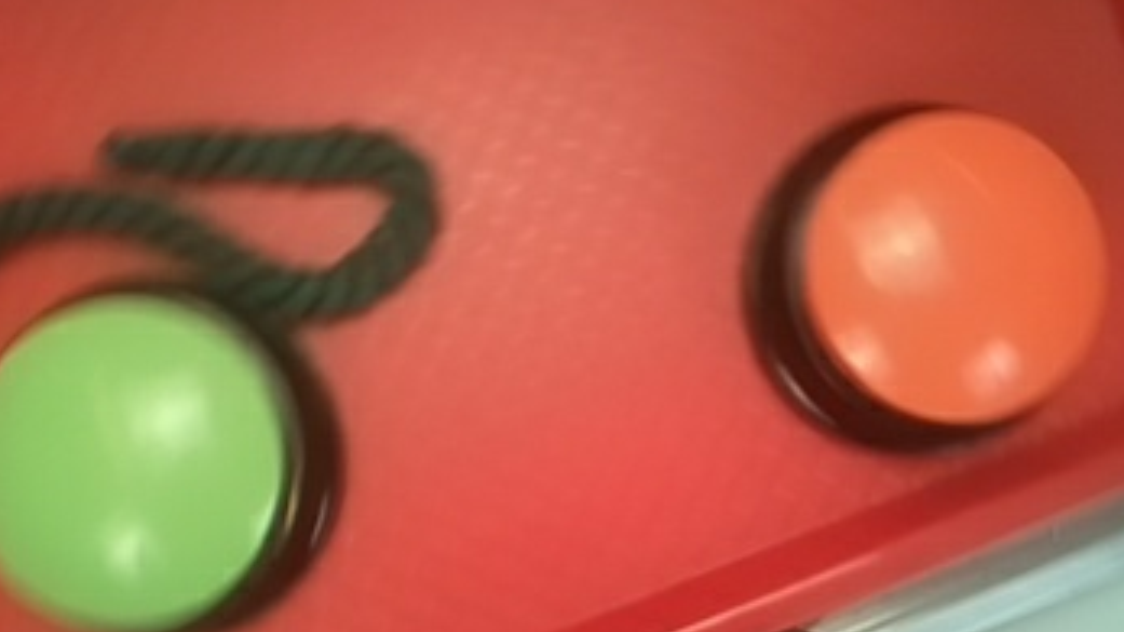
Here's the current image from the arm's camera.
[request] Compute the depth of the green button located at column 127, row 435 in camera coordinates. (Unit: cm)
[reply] 22.4 centimetres.
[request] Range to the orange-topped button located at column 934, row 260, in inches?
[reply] 9.5 inches.
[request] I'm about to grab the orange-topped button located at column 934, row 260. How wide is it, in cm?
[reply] 7.9 centimetres.
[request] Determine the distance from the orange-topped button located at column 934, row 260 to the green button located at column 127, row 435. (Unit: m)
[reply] 0.181 metres.
